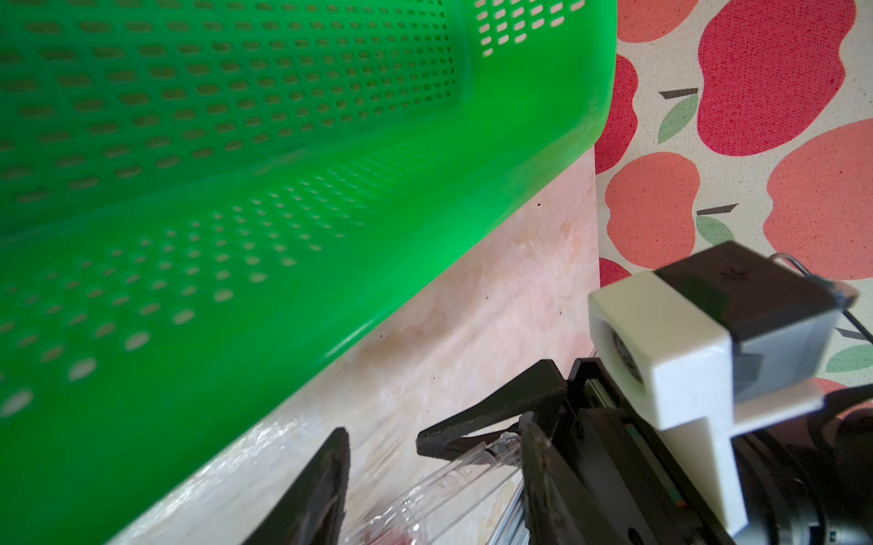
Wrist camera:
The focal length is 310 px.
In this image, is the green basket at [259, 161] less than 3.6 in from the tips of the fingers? No
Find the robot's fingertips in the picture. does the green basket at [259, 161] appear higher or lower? Higher
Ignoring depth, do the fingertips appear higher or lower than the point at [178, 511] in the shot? Higher
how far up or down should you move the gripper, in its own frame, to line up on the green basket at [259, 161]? Up by 2.6 in
